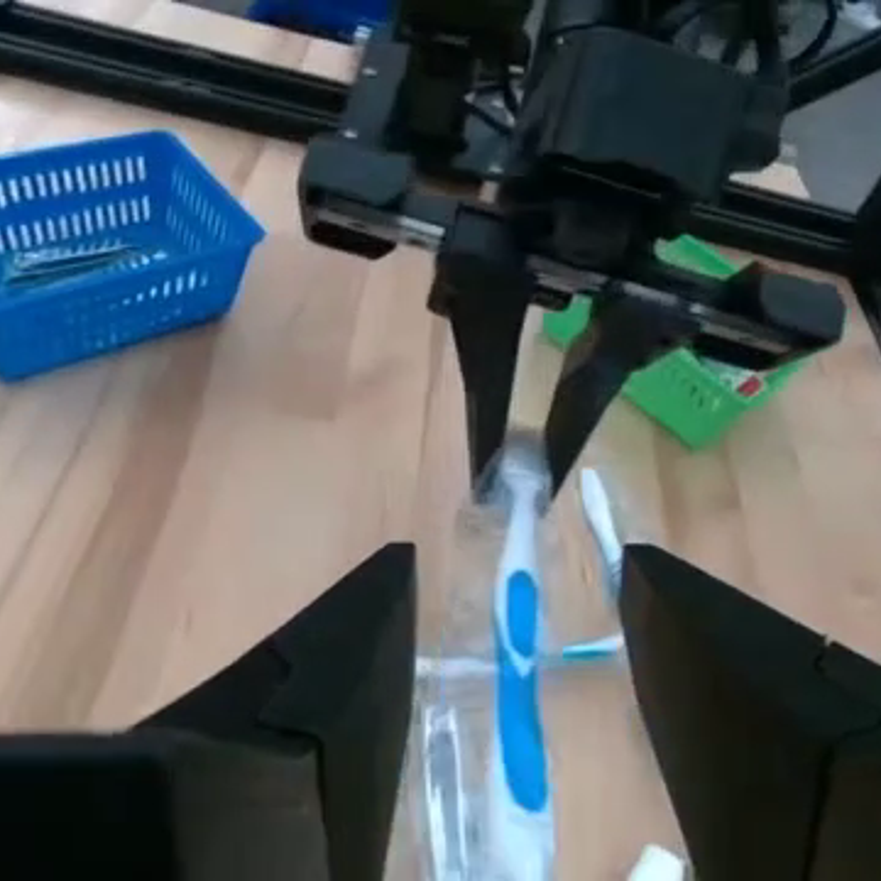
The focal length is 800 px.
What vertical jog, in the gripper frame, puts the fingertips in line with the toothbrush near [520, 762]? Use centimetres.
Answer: 6.8 centimetres down
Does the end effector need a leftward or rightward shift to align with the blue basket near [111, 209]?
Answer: Left
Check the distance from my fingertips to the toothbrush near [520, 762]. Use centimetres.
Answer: Approx. 8.0 centimetres
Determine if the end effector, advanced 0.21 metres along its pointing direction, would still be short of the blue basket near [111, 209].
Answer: Yes
